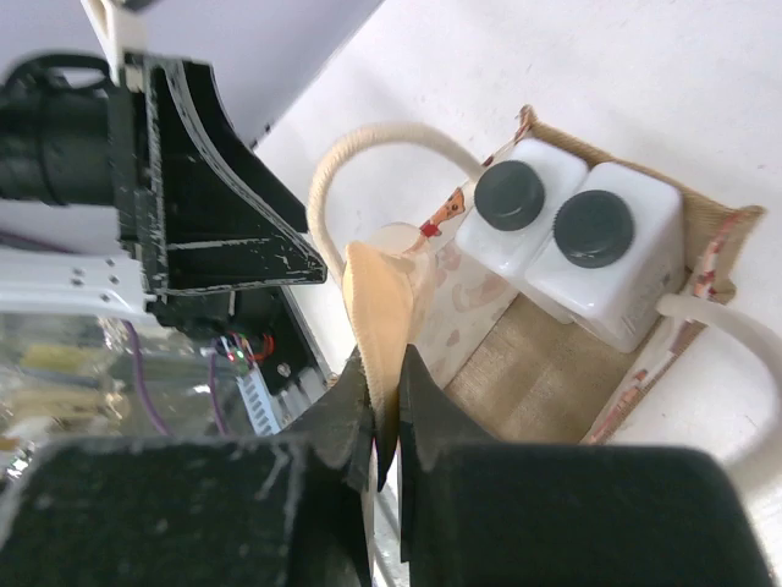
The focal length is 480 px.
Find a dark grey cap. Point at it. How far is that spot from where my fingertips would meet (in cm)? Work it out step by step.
Where the fingertips would meet: pixel (388, 353), depth ~ 14.9 cm
Dark grey cap: pixel (508, 192), depth ~ 24.4 cm
Ahead = object depth - fingertip depth = 24.4 - 14.9 = 9.5 cm
Right of the fingertips ~ 6.1 cm
Down from the fingertips ~ -7.1 cm
Distance = sqrt(ahead**2 + right**2 + down**2) = sqrt(9.5**2 + 6.1**2 + (-7.1)**2) = 13.3 cm
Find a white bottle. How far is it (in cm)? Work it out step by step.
Pixel: (612, 257)
Edges: (573, 313), (667, 183)
Size in the image = sqrt((667 - 573)**2 + (313 - 183)**2) = 160 px
True size ~ 7.5 cm
Distance from the camera = focal length * true size / size in the image = 480 * 7.5 / 160 = 22.5 cm
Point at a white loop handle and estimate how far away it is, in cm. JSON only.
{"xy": [755, 467], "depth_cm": 30.5}
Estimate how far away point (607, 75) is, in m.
0.416
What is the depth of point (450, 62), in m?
0.515
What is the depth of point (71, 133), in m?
0.217
